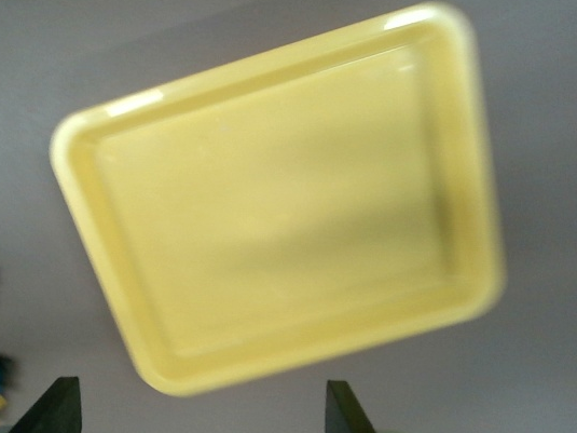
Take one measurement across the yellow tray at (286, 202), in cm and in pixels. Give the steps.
Real span ≈ 26.7 cm
Edge pixels: (249, 57), (341, 353)
Apparent span = √((341 - 249)² + (353 - 57)²) = 310 px
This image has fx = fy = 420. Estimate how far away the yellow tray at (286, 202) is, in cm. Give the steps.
Distance = focal length × real span / apparent span = 420 × 26.7 / 310 = 36.2 cm
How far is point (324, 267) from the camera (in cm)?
39.0
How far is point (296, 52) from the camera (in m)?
0.314
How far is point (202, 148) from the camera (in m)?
0.359
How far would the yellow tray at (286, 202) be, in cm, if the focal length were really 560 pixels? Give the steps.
Distance = focal length × real span / apparent span = 560 × 26.7 / 310 = 48.2 cm
